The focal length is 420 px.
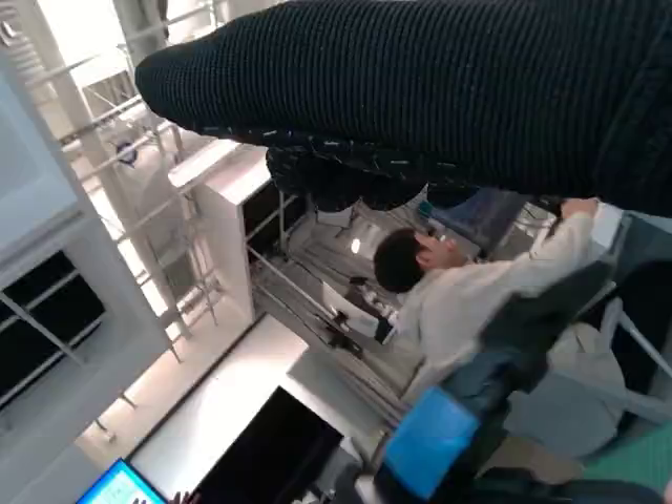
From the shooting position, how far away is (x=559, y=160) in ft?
0.21

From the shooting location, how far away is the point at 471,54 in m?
0.06

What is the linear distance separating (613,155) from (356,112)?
0.04 metres

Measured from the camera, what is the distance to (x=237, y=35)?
0.08 meters

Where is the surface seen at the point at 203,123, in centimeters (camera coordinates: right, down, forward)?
(-2.7, -2.7, 8.8)

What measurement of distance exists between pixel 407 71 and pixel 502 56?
14 mm

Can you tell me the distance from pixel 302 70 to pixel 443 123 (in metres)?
0.03

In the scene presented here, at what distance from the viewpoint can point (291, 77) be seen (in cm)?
7.5

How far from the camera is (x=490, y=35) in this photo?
2.45 inches

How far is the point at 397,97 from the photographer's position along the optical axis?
0.229ft

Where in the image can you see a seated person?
(462,284)

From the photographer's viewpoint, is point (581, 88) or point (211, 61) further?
point (211, 61)

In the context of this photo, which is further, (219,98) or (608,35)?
(219,98)

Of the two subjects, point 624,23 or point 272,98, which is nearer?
point 624,23

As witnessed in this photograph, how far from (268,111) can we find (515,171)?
0.05 m

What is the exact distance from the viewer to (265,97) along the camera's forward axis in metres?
0.08

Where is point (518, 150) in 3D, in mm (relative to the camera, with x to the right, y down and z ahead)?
(29, -16, 66)

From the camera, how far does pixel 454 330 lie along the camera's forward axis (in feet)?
3.51
